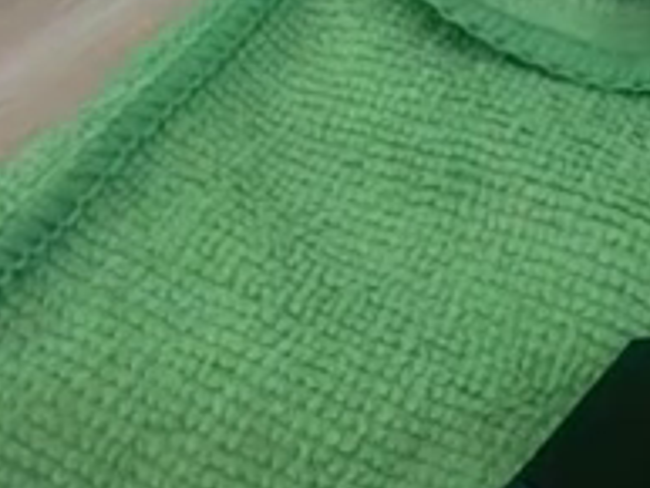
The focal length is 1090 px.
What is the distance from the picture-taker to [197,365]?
117 millimetres

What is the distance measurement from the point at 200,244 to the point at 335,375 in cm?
2.3

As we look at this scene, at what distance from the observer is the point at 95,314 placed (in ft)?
0.40

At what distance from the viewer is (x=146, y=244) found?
12.7cm

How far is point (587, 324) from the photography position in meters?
0.11

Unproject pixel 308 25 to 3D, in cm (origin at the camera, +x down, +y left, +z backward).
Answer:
(-2.8, 0.2, -14.2)

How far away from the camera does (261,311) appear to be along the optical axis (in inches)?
4.70

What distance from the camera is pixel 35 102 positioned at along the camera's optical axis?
14.4 centimetres

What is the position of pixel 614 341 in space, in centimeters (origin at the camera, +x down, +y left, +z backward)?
(1.0, -3.0, -10.9)

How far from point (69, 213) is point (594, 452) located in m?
0.07

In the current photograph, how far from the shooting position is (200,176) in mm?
131

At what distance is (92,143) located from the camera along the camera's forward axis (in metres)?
0.13

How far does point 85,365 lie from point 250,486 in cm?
2.3

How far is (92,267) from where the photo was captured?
0.416ft

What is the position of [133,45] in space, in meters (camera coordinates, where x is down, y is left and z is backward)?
(-0.026, 0.024, -0.148)

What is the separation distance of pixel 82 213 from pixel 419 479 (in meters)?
0.05

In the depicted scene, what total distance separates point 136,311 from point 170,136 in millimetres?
24
